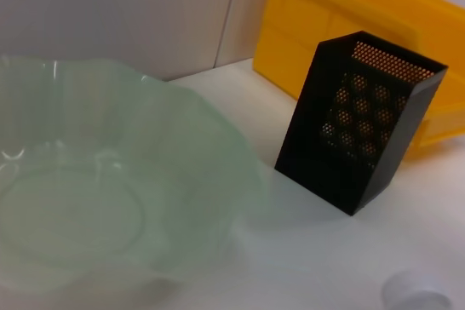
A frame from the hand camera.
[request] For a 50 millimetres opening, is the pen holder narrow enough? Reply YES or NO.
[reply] NO
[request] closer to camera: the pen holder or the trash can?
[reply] the pen holder
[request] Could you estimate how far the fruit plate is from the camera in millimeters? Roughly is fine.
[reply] 352 millimetres
